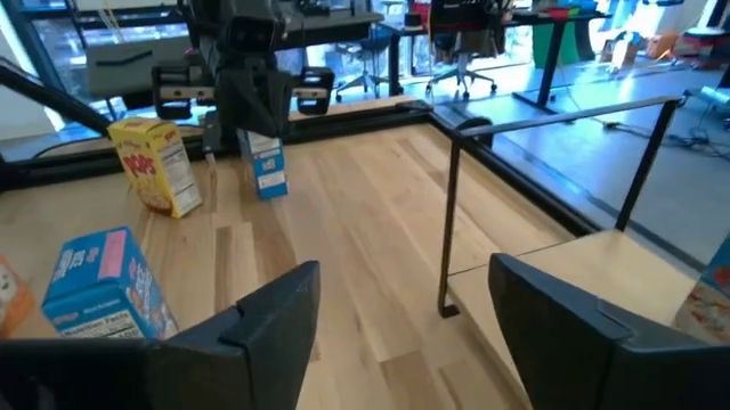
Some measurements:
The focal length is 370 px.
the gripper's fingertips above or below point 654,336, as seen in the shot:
above
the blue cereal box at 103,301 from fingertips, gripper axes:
left by 17.6 cm / down by 7.8 cm / forward by 9.3 cm
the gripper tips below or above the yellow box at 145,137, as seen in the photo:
below
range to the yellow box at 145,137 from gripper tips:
43.7 cm
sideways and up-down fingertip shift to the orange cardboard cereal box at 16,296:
left by 35.6 cm / down by 15.1 cm
